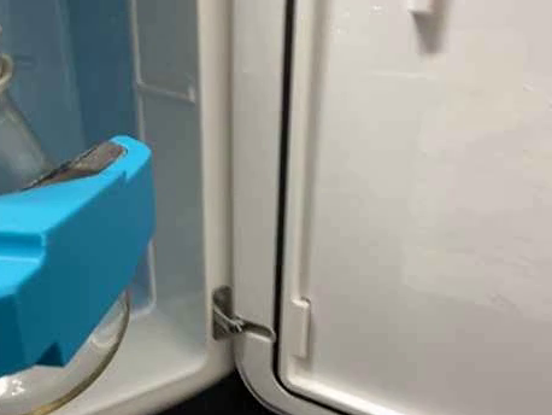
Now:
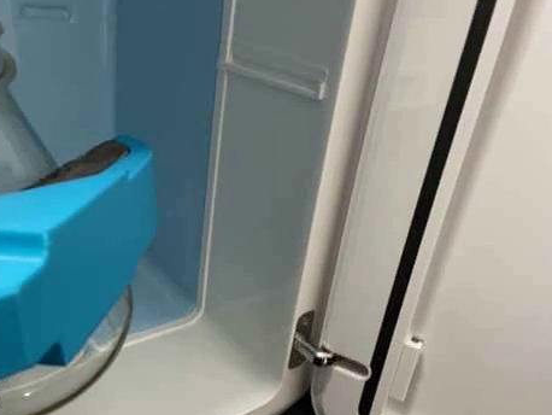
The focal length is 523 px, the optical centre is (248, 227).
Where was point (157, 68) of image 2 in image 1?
[102, 96]
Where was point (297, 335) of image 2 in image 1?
[215, 309]
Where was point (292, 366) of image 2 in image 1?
[216, 337]
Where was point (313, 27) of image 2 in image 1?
[181, 43]
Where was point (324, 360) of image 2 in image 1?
[238, 327]
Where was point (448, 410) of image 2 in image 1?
[341, 362]
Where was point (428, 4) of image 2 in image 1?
[253, 13]
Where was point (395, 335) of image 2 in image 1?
[286, 298]
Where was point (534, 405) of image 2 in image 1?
[402, 348]
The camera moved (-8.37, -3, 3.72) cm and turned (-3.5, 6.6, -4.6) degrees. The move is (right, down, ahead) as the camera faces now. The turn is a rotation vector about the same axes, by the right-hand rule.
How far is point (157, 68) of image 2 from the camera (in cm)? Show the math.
In image 1: (102, 96)
Lens distortion: small
Without the rotation = (102, 96) rotated by (3.5, -6.6, 4.6) degrees = (44, 41)
Disparity in x = 44 − 157 = -113 px
Pixels from centre = 44 − 248 = -204 px
Depth = (focal length × move right − pixels from centre × move ahead) ÷ disparity = (523 × (-8.37) − (-204) × 3.72) ÷ (-113) = (-4377.51 − (-758.88)) ÷ (-113) = -3618.63 ÷ (-113) = 32.0 cm
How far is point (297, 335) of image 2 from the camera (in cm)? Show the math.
In image 1: (215, 309)
Lens distortion: small
Without the rotation = (215, 309) rotated by (3.5, -6.6, 4.6) degrees = (149, 272)
Disparity in x = 149 − 297 = -148 px
Pixels from centre = 149 − 248 = -99 px
Depth = (focal length × move right − pixels from centre × move ahead) ÷ disparity = (523 × (-8.37) − (-99) × 3.72) ÷ (-148) = (-4377.51 − (-368.28)) ÷ (-148) = -4009.23 ÷ (-148) = 27.1 cm
